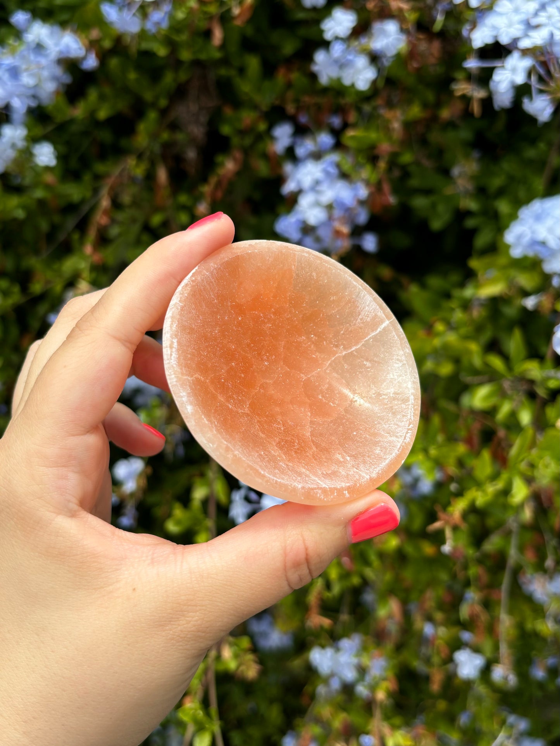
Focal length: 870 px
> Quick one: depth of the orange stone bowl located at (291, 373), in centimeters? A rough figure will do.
approximately 24 centimeters
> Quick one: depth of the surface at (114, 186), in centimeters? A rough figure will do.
approximately 36 centimeters
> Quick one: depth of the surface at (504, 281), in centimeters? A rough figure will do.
approximately 30 centimeters
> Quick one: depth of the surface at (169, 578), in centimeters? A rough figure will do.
approximately 22 centimeters
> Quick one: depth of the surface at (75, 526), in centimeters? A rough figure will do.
approximately 22 centimeters
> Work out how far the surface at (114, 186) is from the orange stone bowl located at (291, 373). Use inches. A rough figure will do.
approximately 6 inches
